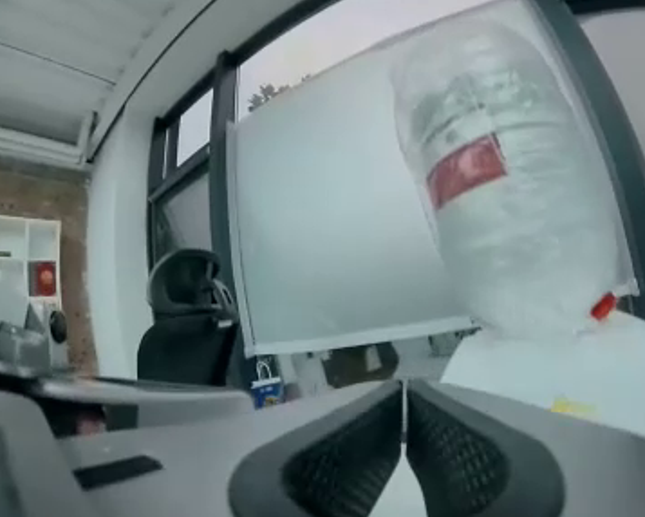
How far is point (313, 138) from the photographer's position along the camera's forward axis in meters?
1.179

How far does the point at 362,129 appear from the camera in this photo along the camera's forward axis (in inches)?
40.65

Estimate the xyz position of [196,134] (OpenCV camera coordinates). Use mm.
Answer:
(-928, -845, 1844)

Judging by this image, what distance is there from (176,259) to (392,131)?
0.842 metres

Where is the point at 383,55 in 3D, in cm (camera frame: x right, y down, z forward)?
(21.5, -86.9, 97.3)

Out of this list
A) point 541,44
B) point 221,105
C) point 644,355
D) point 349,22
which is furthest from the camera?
point 221,105

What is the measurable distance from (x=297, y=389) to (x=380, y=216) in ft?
3.141

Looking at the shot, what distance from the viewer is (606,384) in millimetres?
161

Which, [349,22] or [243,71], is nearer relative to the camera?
[349,22]

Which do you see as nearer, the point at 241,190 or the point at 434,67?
the point at 434,67

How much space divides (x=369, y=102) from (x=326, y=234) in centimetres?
57.8

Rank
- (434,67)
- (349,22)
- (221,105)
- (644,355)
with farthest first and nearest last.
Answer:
(221,105) → (349,22) → (434,67) → (644,355)

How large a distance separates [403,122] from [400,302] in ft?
2.317

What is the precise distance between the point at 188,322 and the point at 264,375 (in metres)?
0.758

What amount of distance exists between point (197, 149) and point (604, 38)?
2.256 m

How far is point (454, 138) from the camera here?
29.8 cm

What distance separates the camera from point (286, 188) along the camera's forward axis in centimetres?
127.0

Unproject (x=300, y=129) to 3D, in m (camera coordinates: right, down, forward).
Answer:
(-0.122, -0.597, 1.225)

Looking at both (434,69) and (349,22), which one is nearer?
(434,69)

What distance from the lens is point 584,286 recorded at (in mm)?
219

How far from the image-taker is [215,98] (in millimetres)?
1522

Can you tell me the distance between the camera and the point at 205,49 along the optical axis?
4.976 ft

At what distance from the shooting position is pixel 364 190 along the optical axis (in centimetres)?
103.1
